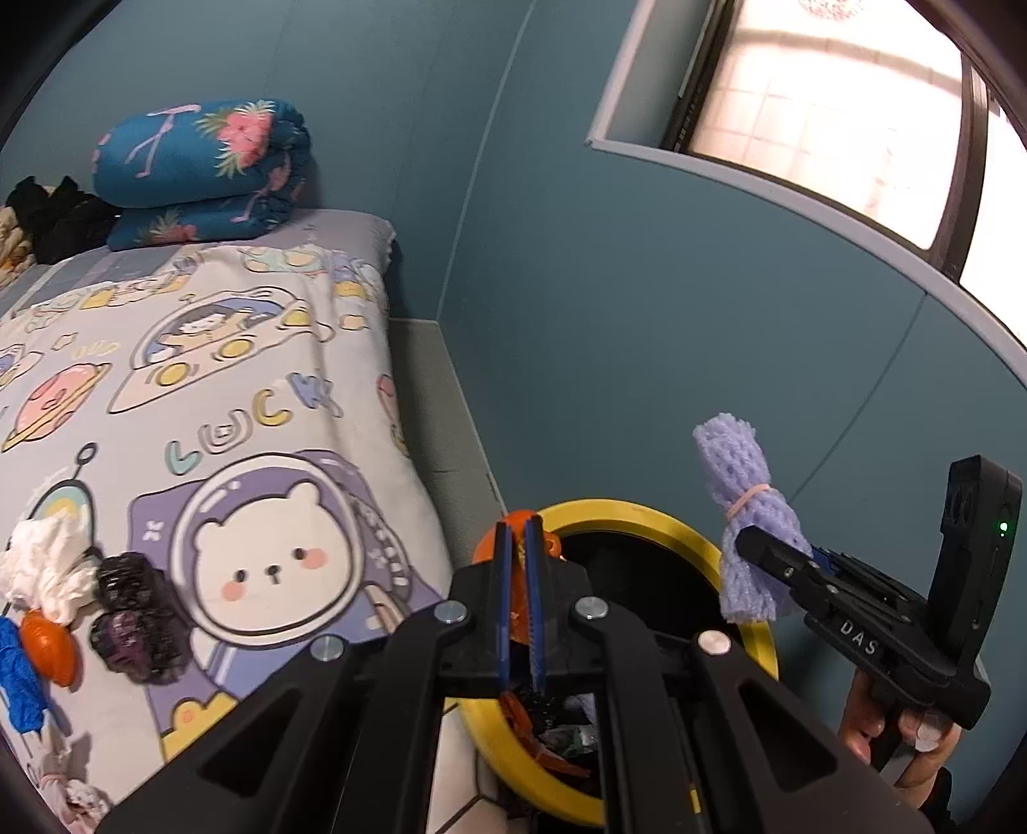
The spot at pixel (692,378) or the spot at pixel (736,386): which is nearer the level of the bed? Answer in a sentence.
The spot at pixel (692,378) is lower.

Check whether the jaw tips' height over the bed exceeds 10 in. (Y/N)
N

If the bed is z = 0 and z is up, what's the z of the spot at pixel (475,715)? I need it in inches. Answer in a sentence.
It's 0.6 in up.

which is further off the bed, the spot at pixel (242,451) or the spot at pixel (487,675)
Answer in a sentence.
It's the spot at pixel (487,675).

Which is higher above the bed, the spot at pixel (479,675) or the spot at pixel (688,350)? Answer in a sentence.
The spot at pixel (479,675) is higher.

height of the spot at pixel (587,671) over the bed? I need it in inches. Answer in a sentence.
Its height is 7.2 in.

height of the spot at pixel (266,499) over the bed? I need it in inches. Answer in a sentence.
Its height is 0.0 in.

